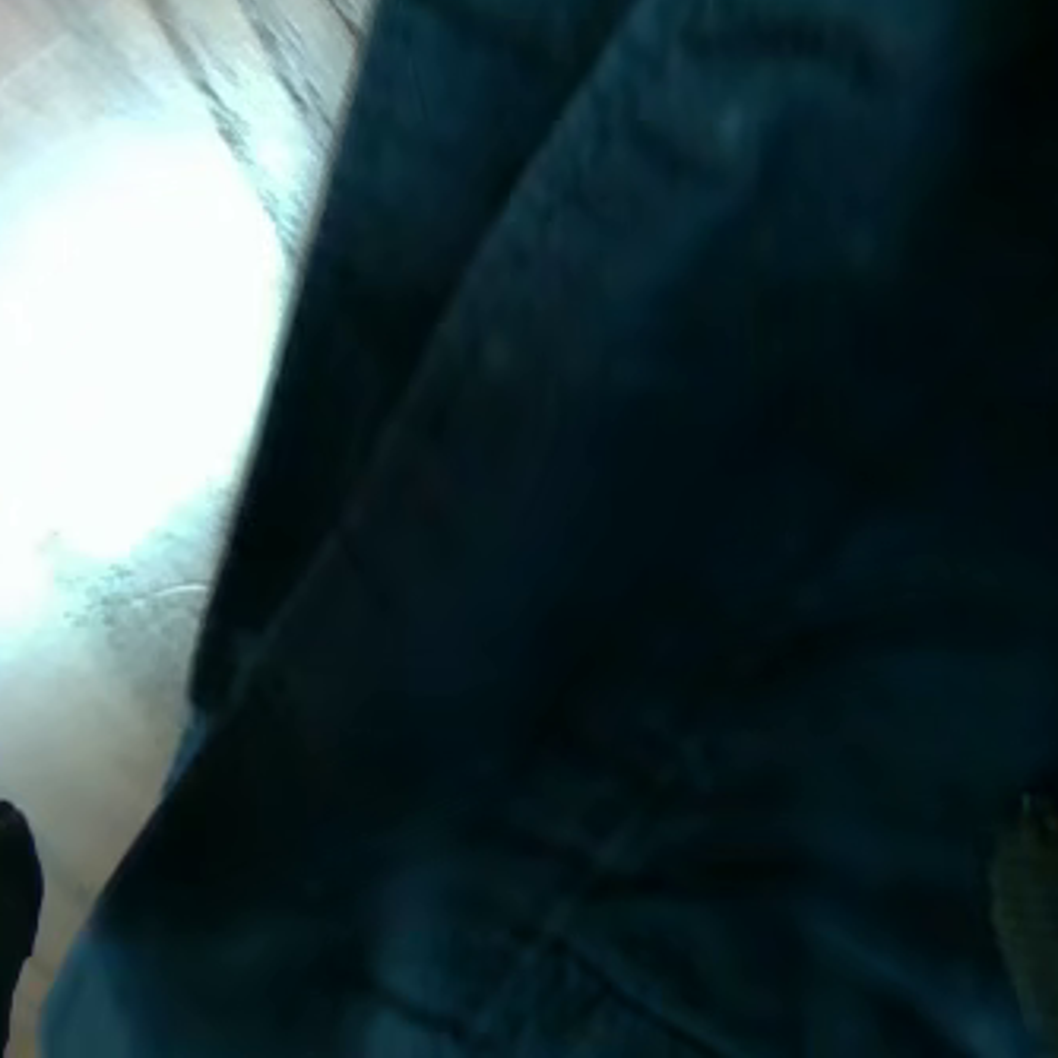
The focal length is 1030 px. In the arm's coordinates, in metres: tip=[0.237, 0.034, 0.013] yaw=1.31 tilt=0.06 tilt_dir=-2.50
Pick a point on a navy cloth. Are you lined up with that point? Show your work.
Navy cloth: at (894, 445)
Spot straight below the gripper: (519, 698)
Offset right in the image ≈ 0.037 m
Offset up in the image ≈ 0.033 m
Image right, in the arm's axes = (cos(yaw), sin(yaw)) = (cos(1.31), sin(1.31)) = (0.258, 0.966)
Image up, in the arm's axes = (-sin(yaw), cos(yaw)) = (-0.966, 0.258)
Move = offset right × image right + offset up × image up = 0.037 × (0.258, 0.966) + 0.033 × (-0.966, 0.258) = (-0.022, 0.044) m
Target = tip + move = (0.237, 0.034) + (-0.022, 0.044) = (0.215, 0.078) m
Length of the move = √((-0.022)² + 0.044²) = 0.049 m
Lined up (within 0.02 m)? 0.049 ≥ 0.02, so no
